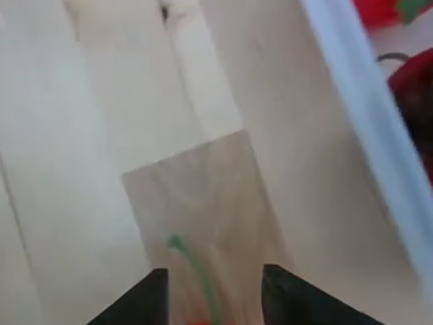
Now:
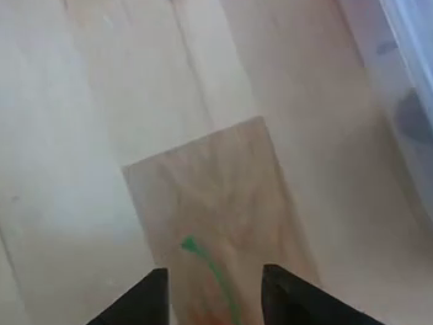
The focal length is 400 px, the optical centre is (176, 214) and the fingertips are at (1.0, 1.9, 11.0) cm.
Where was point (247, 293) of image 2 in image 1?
[227, 287]
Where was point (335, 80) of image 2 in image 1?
[309, 98]
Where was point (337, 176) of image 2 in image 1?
[312, 184]
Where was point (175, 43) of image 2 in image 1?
[169, 64]
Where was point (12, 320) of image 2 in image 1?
[29, 311]
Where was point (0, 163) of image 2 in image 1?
[21, 169]
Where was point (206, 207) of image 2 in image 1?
[194, 211]
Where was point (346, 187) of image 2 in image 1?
[319, 195]
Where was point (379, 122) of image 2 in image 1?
[348, 136]
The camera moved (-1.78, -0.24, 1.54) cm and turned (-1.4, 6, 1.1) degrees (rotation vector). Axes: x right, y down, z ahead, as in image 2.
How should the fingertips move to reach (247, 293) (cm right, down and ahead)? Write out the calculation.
Match in image 1: (227, 287)
Lens distortion: small
Corrected for the turn = (227, 287) rotated by (1.4, -6, -1.1) degrees = (186, 276)
Parallax in x = 186 - 247 = -61 px
Pixels from centre = 186 - 176 = 10 px
Depth = (focal length * move right - pixels from centre * move ahead) / parallax = (400 * (-1.78) - 10 * 1.54) / (-61) = (-712 - 15.4) / (-61) = -727.4 / (-61) = 11.9 cm
Right of the camera = (x - centre x) * depth / focal length = (247 - 176) * 11.9 / 400 = 2.1 cm
Down from the camera = (y - centre y) * depth / focal length = (293 - 214) * 11.9 / 400 = 2.4 cm
Offset = (right, down, depth) - fingertips = (2.1, 2.4, 11.9) - (1.0, 1.9, 11.0) = (1.1, 0.5, 0.9) cm
Is that point where the fingertips would close? maybe
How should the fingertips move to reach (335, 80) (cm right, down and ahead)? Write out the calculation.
Match in image 1: (309, 98)
Lens distortion: small
Corrected for the turn = (309, 98) rotated by (1.4, -6, -1.1) degrees = (262, 89)
Parallax in x = 262 - 335 = -73 px
Pixels from centre = 262 - 176 = 86 px
Depth = (focal length * move right - pixels from centre * move ahead) / parallax = (400 * (-1.78) - 86 * 1.54) / (-73) = (-712 - 132.44) / (-73) = -844.44 / (-73) = 11.6 cm
Right of the camera = (x - centre x) * depth / focal length = (335 - 176) * 11.6 / 400 = 4.6 cm
Down from the camera = (y - centre y) * depth / focal length = (80 - 214) * 11.6 / 400 = -3.9 cm
Offset = (right, down, depth) - fingertips = (4.6, -3.9, 11.6) - (1.0, 1.9, 11.0) = (3.6, -5.8, 0.6) cm
Is that point where the fingertips would close? no
